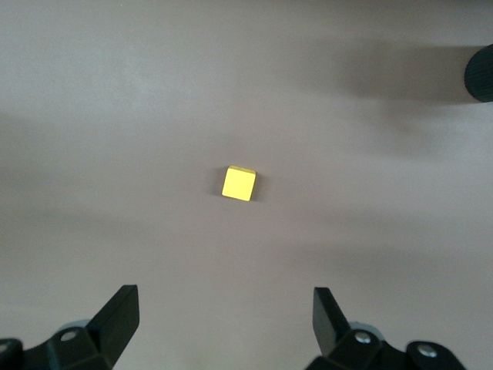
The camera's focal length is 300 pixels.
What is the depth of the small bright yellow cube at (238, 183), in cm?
52.3
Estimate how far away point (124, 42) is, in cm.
53.0
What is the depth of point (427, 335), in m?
0.612
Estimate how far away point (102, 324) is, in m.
0.114
